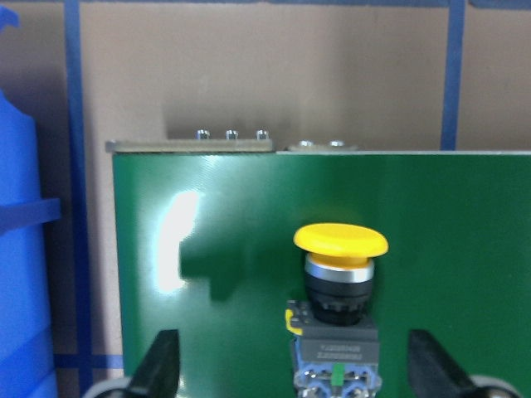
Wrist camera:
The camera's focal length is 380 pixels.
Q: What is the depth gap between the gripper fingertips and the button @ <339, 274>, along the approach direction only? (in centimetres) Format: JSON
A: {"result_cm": 1.5}
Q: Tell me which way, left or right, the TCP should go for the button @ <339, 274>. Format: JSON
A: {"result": "right"}
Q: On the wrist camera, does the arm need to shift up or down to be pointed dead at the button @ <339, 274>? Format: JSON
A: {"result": "up"}
